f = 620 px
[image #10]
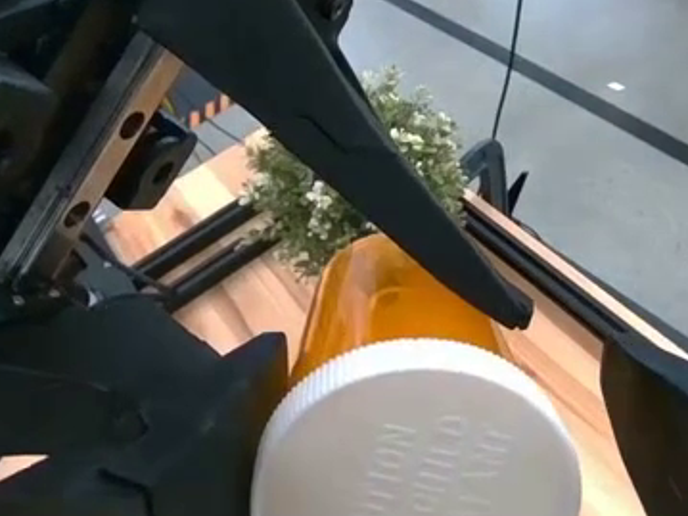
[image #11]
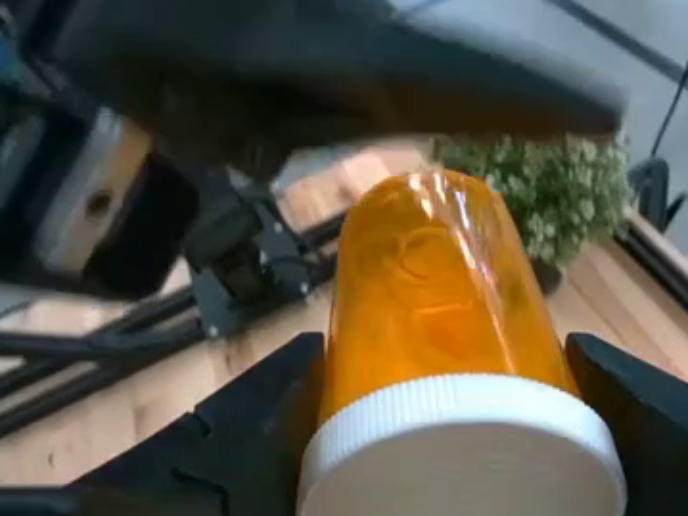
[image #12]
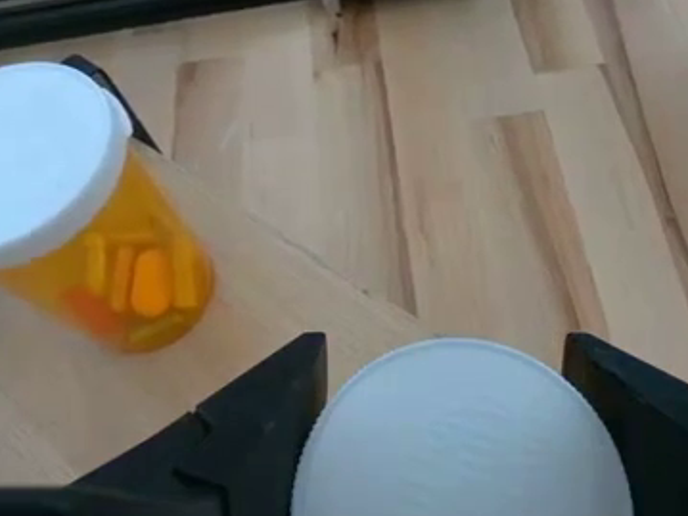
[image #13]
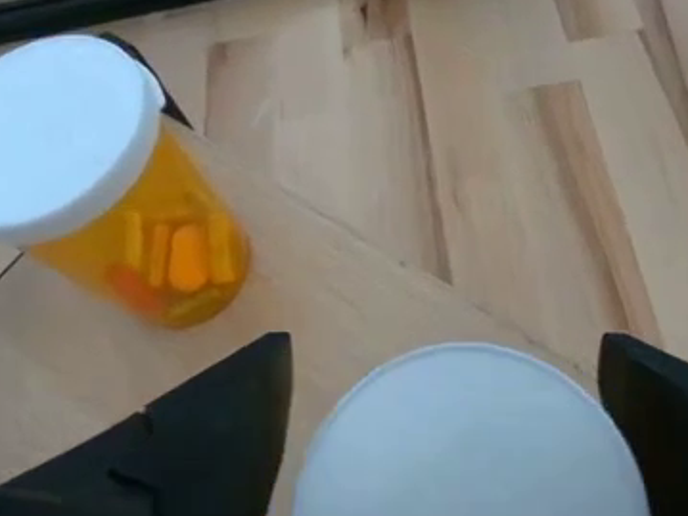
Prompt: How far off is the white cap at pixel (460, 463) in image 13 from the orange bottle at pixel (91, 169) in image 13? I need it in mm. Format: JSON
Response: {"result_mm": 83}

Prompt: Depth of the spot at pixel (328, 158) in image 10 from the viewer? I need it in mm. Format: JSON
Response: {"result_mm": 103}

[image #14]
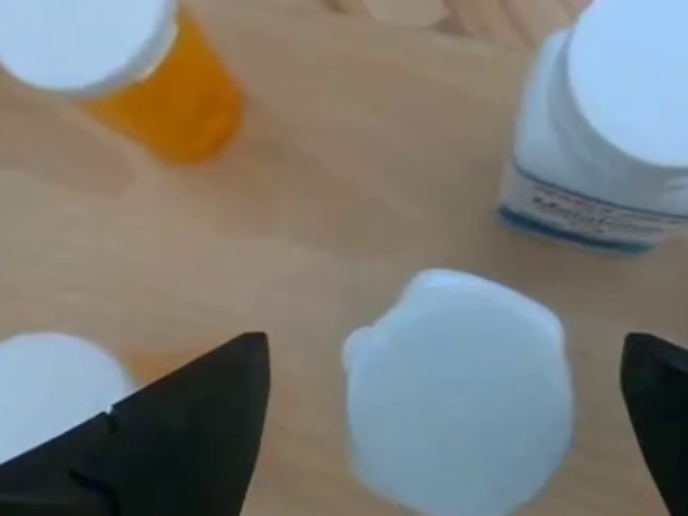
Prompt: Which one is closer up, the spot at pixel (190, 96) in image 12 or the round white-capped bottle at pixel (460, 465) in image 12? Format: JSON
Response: {"result": "round white-capped bottle at pixel (460, 465) in image 12"}

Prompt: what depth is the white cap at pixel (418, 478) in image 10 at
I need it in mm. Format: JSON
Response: {"result_mm": 85}

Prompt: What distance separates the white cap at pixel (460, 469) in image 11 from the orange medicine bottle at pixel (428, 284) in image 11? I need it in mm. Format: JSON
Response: {"result_mm": 31}

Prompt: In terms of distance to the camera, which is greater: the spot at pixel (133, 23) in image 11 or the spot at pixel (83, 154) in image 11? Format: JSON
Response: {"result": "spot at pixel (83, 154) in image 11"}

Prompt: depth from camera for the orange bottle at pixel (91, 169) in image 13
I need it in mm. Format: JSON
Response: {"result_mm": 116}

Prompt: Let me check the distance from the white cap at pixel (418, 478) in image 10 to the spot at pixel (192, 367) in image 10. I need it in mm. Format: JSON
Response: {"result_mm": 64}

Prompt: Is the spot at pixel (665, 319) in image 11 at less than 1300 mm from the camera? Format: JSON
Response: {"result": true}

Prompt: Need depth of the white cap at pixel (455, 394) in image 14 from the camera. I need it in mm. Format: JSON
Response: {"result_mm": 107}

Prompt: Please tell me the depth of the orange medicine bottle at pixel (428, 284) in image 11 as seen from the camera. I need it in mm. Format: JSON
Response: {"result_mm": 100}

